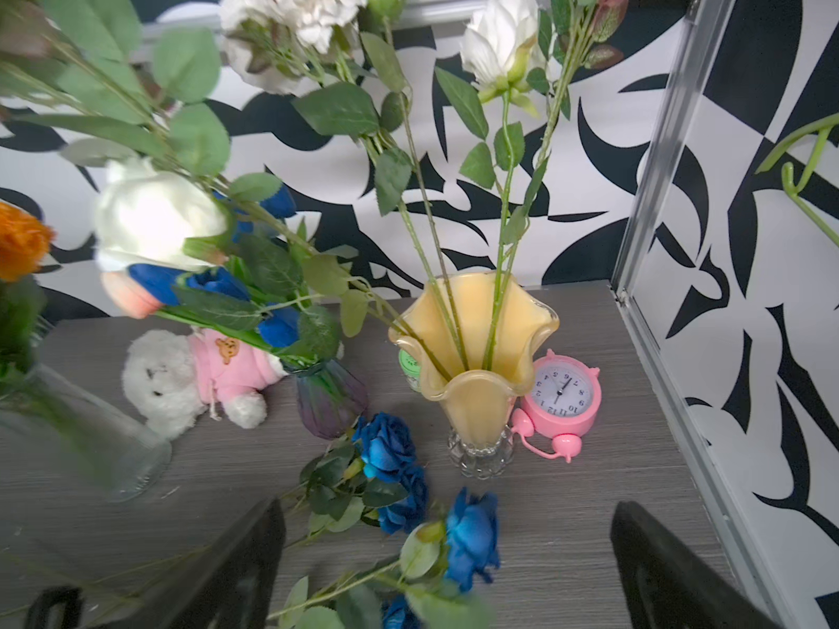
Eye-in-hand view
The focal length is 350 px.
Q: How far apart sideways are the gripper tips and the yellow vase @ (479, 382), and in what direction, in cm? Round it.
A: Right 1 cm.
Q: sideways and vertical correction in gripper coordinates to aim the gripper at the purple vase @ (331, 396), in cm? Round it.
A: Left 17 cm / down 19 cm.
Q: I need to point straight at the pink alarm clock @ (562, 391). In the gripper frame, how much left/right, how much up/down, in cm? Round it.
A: Right 13 cm / down 21 cm.
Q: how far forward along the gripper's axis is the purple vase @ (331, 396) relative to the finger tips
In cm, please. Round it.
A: 29 cm.
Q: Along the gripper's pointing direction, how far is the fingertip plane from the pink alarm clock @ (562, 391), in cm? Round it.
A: 33 cm.
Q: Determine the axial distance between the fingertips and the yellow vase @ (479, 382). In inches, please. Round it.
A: 6 in.
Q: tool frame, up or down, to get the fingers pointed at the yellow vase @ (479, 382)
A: Down.
